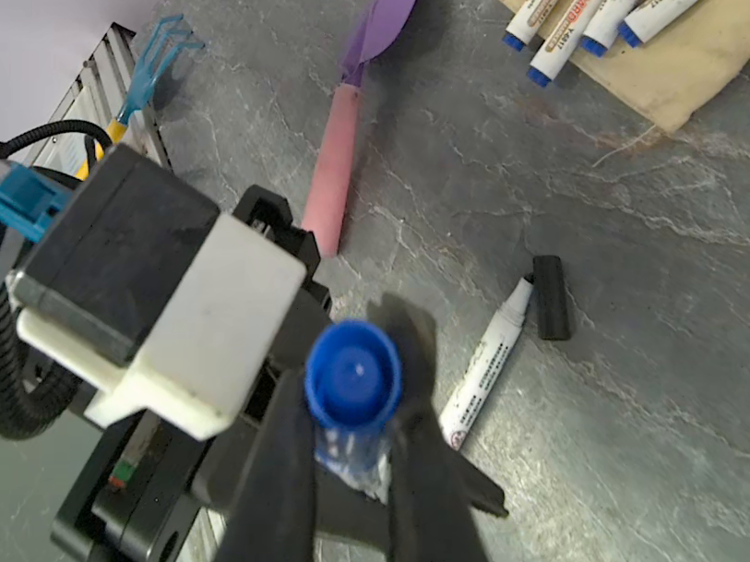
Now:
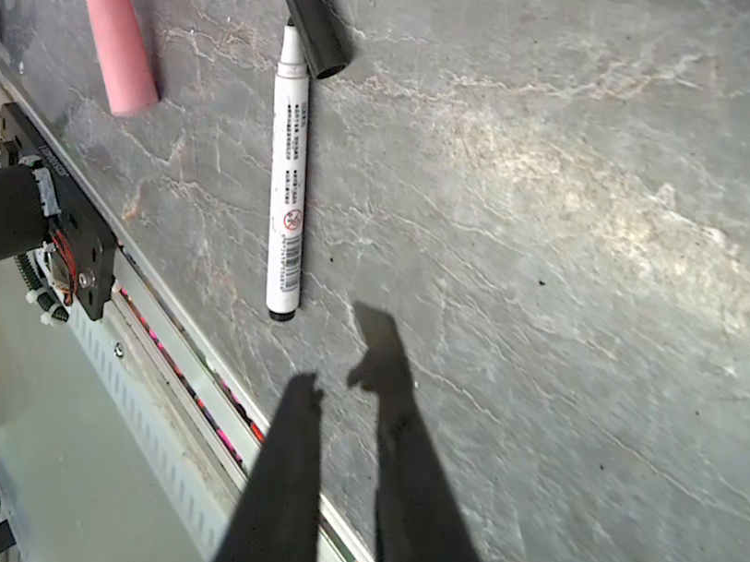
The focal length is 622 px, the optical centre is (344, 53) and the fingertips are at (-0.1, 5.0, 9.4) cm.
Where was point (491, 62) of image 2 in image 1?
[719, 416]
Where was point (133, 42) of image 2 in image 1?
[341, 200]
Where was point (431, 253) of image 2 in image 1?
[595, 542]
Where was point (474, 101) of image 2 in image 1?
[690, 439]
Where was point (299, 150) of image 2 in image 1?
[490, 383]
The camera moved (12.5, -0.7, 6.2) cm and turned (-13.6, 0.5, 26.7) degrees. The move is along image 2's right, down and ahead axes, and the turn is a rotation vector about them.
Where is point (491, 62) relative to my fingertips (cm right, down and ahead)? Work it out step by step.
In image 1: (719, 416)
Lens distortion: small
Corrected for the turn = (719, 416) rotated by (13.6, -0.5, -26.7) degrees = (768, 60)
Disparity in x = 768 - 491 = 277 px
Pixels from centre = 768 - 344 = 424 px
Depth = (focal length · move right - pixels from centre · move ahead) / disparity = (622 · 12.5 - 424 · 6.2) / 277 = (7775 - 2628.8) / 277 = 5146.2 / 277 = 18.6 cm
Right of the camera = (x - centre x) · depth / focal length = (491 - 344) · 18.6 / 622 = 4.4 cm
Down from the camera = (y - centre y) · depth / focal length = (62 - 53) · 18.6 / 622 = 0.3 cm
From the fingertips = (right, down, depth) - fingertips = (4.4, 0.3, 18.6) - (-0.1, 5.0, 9.4) = (4.5, -4.7, 9.2) cm
Between the fingers? no
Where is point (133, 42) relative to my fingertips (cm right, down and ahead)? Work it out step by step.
In image 1: (341, 200)
Lens distortion: small
Corrected for the turn = (341, 200) rotated by (13.6, -0.5, -26.7) degrees = (367, 42)
Disparity in x = 367 - 133 = 234 px
Pixels from centre = 367 - 344 = 23 px
Depth = (focal length · move right - pixels from centre · move ahead) / disparity = (622 · 12.5 - 23 · 6.2) / 234 = (7775 - 142.6) / 234 = 7632.4 / 234 = 32.6 cm
Right of the camera = (x - centre x) · depth / focal length = (133 - 344) · 32.6 / 622 = -11.1 cm
Down from the camera = (y - centre y) · depth / focal length = (42 - 53) · 32.6 / 622 = -0.6 cm
From the fingertips = (right, down, depth) - fingertips = (-11.1, -0.6, 32.6) - (-0.1, 5.0, 9.4) = (-11.0, -5.6, 23.2) cm
Between the fingers? no
